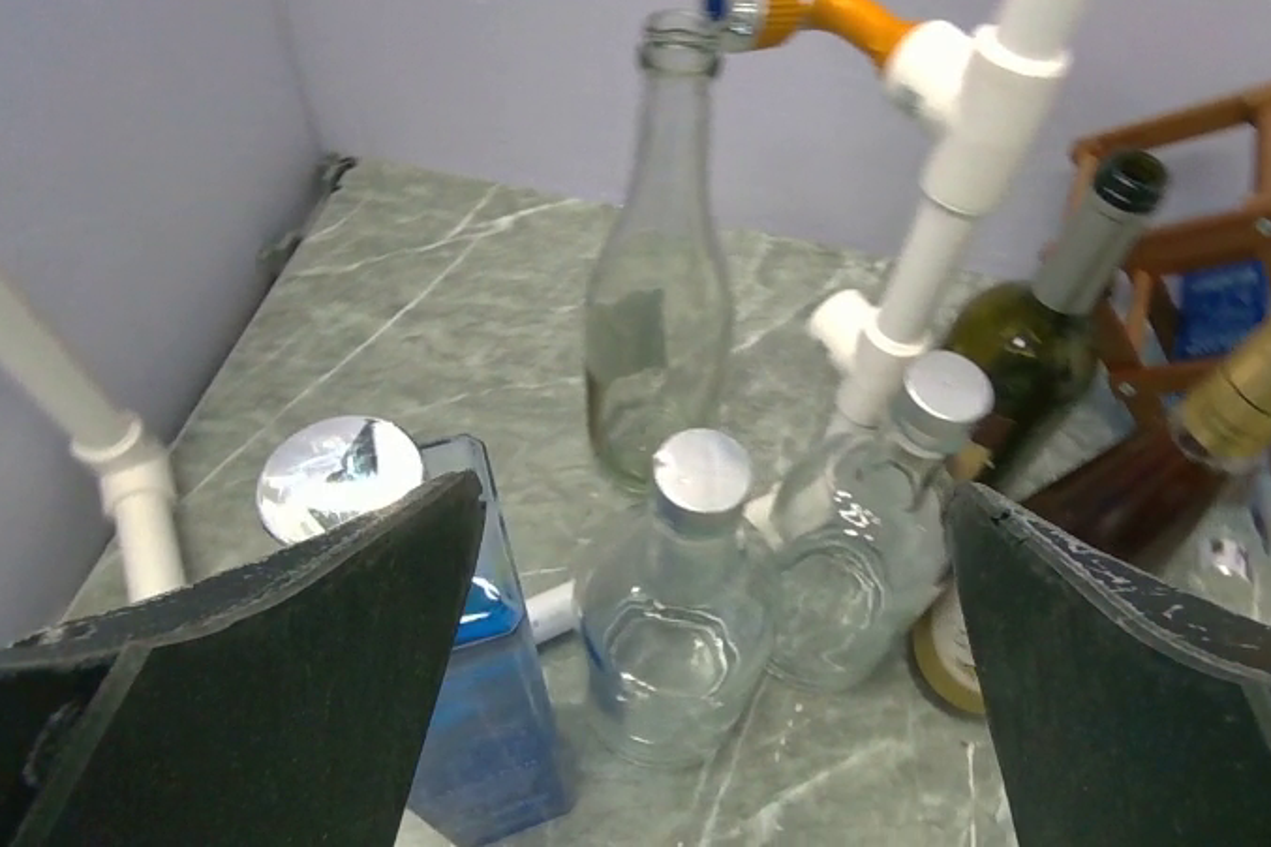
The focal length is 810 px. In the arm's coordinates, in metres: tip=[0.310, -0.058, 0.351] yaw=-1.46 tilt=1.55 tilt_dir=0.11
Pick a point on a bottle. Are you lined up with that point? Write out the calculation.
Bottle: pixel (659, 307)
Spot straight below the gripper: (625, 836)
Offset right in the image: about -0.012 m (measured in the arm's xy plane; from this camera angle, the point appears right of the landing spot)
Offset up in the image: about 0.207 m
Image right, in the arm's axes = (cos(yaw), sin(yaw)) = (cos(-1.46), sin(-1.46)) = (0.111, -0.994)
Image up, in the arm's axes = (-sin(yaw), cos(yaw)) = (0.994, 0.111)
Move = offset right * image right + offset up * image up = -0.012 * (0.111, -0.994) + 0.207 * (0.994, 0.111) = (0.204, 0.035) m
Target = tip + move = (0.310, -0.058) + (0.204, 0.035) = (0.514, -0.023) m
Length of the move = sqrt(0.204^2 + 0.035^2) = 0.207 m
Lined up (within 0.02 m)? 0.207 >= 0.02, so no
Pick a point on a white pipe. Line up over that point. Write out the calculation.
White pipe: pixel (117, 447)
Spot straight below the gripper: (625, 836)
Offset right in the image: about -0.299 m
Offset up in the image: about 0.169 m
Image right, in the arm's axes = (cos(yaw), sin(yaw)) = (cos(-1.46), sin(-1.46)) = (0.111, -0.994)
Image up, in the arm's axes = (-sin(yaw), cos(yaw)) = (0.994, 0.111)
Move = offset right * image right + offset up * image up = -0.299 * (0.111, -0.994) + 0.169 * (0.994, 0.111) = (0.135, 0.316) m
Target = tip + move = (0.310, -0.058) + (0.135, 0.316) = (0.445, 0.258) m
Length of the move = sqrt(0.135^2 + 0.316^2) = 0.344 m
Lined up before moving (within 0.02 m)? 0.344 >= 0.02, so no
